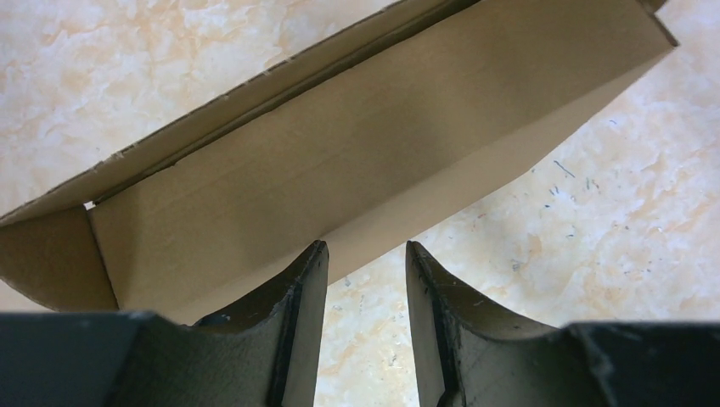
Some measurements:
Input: Along the direction of approach, how far does the cardboard located at [361, 142] lie ahead of the tips?
Output: Still 0.042 m.
Input: Are you pointing at the cardboard located at [361, 142] closely enough that the miss is under 0.01 m?
Output: No.
